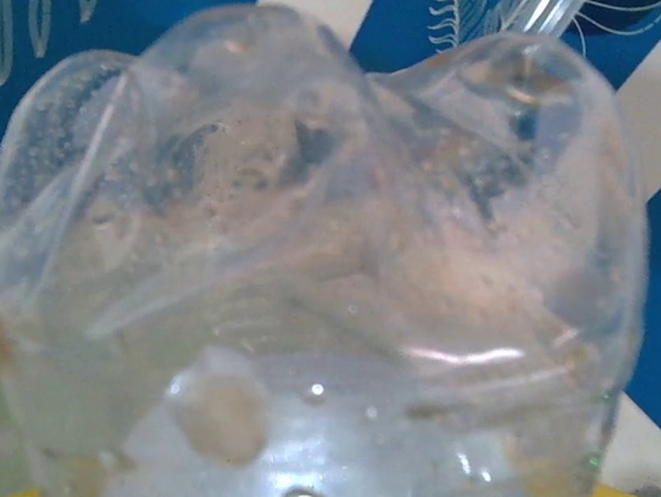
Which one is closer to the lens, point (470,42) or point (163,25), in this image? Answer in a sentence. The closer one is point (163,25).
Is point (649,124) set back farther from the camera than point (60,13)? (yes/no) Yes.
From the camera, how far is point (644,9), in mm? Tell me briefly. Around 625mm.
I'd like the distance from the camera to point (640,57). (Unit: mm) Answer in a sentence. I'd estimate 633mm.
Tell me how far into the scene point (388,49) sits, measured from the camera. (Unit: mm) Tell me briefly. 582mm.
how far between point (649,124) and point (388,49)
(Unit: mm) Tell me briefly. Roughly 311mm in a straight line.
